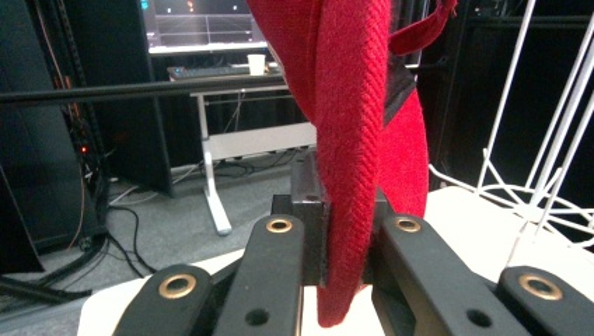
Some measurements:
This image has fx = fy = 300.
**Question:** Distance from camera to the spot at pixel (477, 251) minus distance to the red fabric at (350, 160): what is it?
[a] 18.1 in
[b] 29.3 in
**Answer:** [a] 18.1 in

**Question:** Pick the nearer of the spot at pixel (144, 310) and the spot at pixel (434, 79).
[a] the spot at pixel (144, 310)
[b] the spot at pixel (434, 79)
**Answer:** [a] the spot at pixel (144, 310)

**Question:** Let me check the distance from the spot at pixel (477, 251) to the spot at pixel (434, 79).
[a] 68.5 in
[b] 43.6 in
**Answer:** [b] 43.6 in

